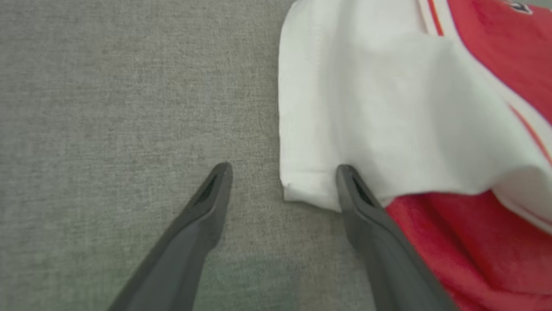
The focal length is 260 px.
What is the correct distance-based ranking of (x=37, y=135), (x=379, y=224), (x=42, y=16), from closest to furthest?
1. (x=379, y=224)
2. (x=37, y=135)
3. (x=42, y=16)

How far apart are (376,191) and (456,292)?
0.05m

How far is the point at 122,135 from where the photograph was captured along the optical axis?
99 millimetres

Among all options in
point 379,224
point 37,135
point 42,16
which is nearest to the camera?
point 379,224

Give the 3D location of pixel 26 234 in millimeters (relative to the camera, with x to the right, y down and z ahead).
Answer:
(-82, 26, 81)

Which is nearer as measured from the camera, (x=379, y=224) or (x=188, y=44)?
(x=379, y=224)

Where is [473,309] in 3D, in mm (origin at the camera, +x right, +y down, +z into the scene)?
(73, 57, 92)

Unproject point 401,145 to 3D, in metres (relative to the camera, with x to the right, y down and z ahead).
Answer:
(0.041, -0.003, 0.085)

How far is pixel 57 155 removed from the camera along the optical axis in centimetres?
9.2

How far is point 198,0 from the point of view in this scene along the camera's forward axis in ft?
0.44

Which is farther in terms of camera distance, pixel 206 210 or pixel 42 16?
pixel 42 16

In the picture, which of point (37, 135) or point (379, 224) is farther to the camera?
point (37, 135)

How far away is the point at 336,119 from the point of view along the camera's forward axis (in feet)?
0.34

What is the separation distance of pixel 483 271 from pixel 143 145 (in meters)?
0.13

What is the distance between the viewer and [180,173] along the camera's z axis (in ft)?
0.32

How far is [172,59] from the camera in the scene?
116 mm

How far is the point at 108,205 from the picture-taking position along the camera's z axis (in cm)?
8.9

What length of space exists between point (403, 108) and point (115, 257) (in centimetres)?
10.9

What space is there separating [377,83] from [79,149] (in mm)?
111

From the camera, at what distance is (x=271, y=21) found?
137 mm

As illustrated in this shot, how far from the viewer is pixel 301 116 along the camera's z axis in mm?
107

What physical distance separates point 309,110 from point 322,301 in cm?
7.3
